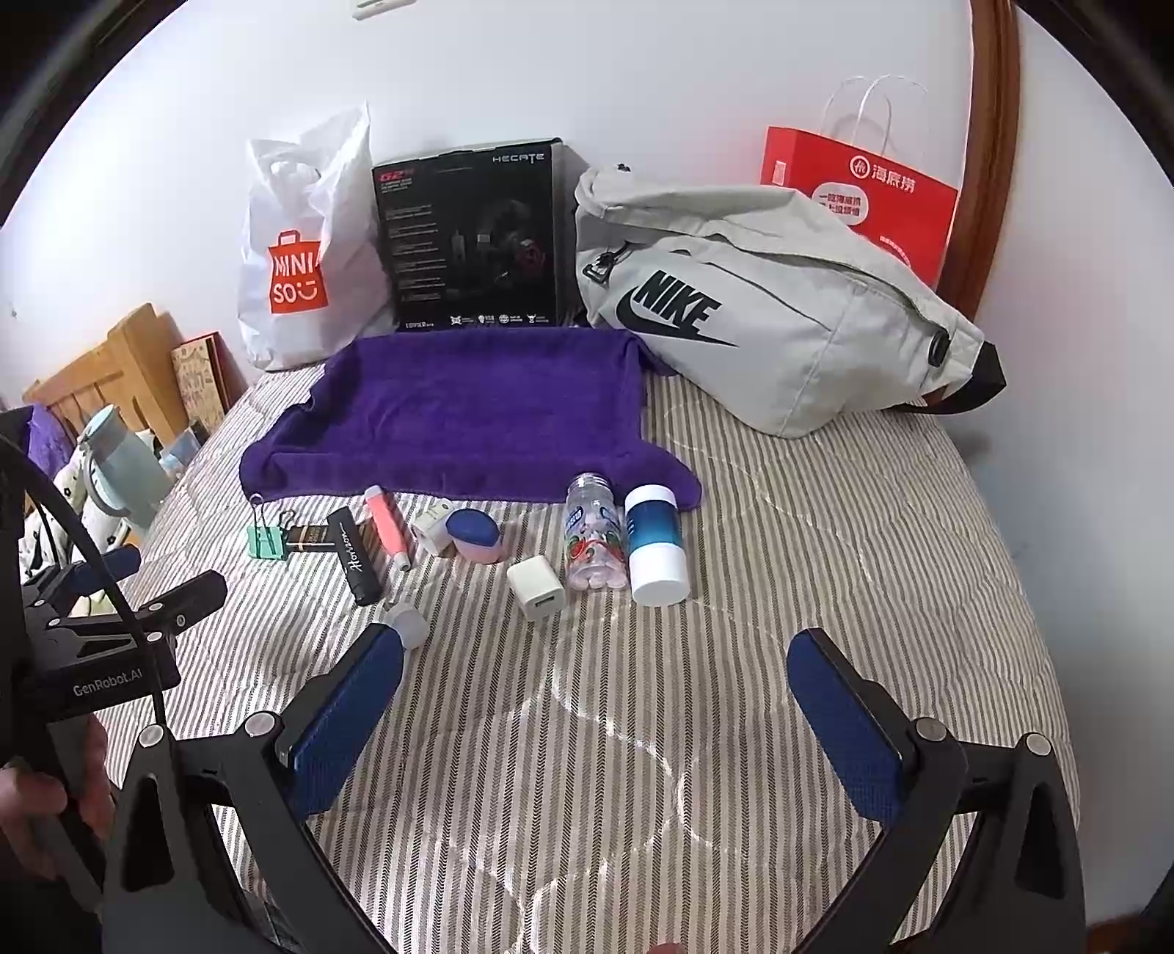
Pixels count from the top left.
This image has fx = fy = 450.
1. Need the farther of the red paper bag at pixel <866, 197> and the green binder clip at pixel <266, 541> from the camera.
The red paper bag is further.
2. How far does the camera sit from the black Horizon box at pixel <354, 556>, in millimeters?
That's 284 millimeters.
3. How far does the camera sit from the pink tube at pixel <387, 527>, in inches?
Estimated at 12.2 inches.
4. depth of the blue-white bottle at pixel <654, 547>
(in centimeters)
The camera is 27.3 centimeters from the blue-white bottle at pixel <654, 547>.
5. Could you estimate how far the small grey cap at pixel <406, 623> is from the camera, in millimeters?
It's roughly 248 millimeters from the lens.
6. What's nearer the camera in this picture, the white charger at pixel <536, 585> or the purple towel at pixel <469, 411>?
Closer: the white charger
